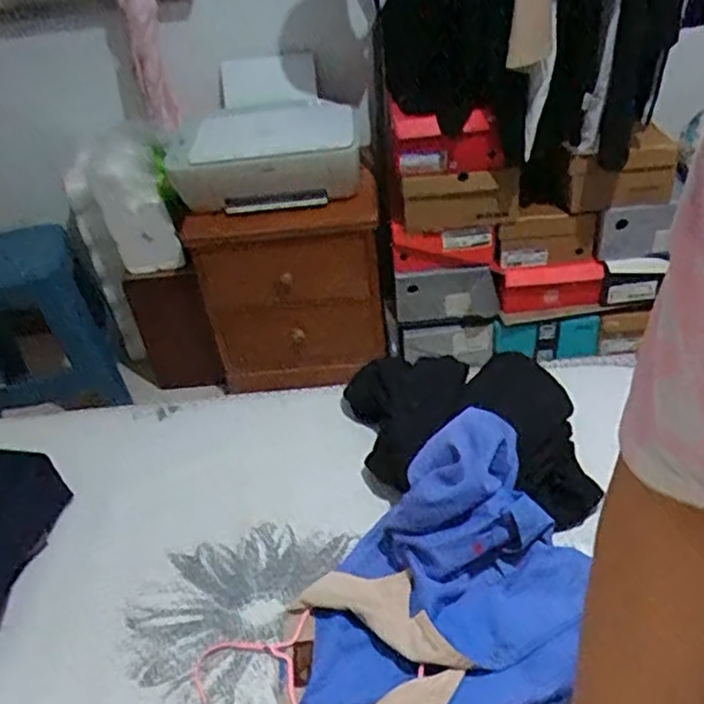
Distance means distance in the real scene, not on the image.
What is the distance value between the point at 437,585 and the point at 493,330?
3.229ft

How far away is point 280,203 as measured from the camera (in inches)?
58.09

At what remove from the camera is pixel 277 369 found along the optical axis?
5.415 ft

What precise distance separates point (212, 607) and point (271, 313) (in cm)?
82.0

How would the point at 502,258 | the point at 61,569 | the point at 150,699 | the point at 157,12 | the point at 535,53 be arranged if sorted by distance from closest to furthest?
the point at 150,699 → the point at 61,569 → the point at 535,53 → the point at 157,12 → the point at 502,258

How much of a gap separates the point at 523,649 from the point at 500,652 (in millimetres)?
24

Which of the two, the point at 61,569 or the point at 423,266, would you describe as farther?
the point at 423,266

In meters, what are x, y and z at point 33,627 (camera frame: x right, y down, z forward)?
(-0.381, 0.330, 0.829)

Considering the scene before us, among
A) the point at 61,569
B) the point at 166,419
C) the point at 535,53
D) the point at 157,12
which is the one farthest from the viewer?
the point at 157,12

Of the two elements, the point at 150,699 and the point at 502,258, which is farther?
the point at 502,258

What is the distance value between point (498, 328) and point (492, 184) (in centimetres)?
36.5

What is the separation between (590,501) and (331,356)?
3.093ft

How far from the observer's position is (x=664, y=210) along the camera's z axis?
4.854 feet

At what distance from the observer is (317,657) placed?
72.5cm

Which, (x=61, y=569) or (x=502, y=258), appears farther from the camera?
(x=502, y=258)

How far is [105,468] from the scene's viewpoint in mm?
986

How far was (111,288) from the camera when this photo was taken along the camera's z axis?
1698 mm

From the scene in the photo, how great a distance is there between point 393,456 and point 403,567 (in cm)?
18.6

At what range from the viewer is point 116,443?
101.4cm

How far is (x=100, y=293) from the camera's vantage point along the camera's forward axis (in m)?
1.677

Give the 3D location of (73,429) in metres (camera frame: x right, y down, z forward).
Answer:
(-0.407, 0.113, 1.012)

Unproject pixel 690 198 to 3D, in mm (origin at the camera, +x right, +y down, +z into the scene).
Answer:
(154, -69, 314)

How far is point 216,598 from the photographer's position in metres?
0.817
